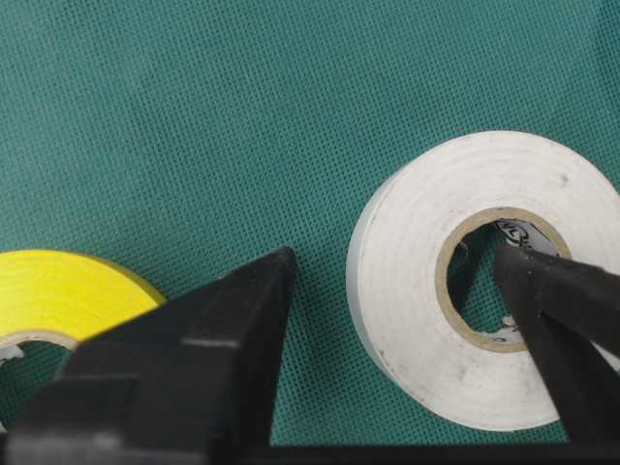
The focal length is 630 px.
Q: Is distance camera to the white tape roll near (x=406, y=252) smaller than 0.07 m? Write 1 for yes and 0 for no.
A: 0
Q: I want to know how far the spot at (x=343, y=283) is from the camera.
A: 0.176 m
Q: Give the depth of the spot at (x=487, y=263) relative to the camera.
A: 0.180 m
Q: Measure the spot at (x=343, y=283) to the white tape roll near (x=406, y=252), straight line.
A: 0.024 m
Q: Range to the spot at (x=533, y=420)?
A: 0.161 m
Q: What is the depth value of the spot at (x=106, y=432)?
A: 0.069 m
Q: depth of the spot at (x=142, y=156)
A: 0.172 m
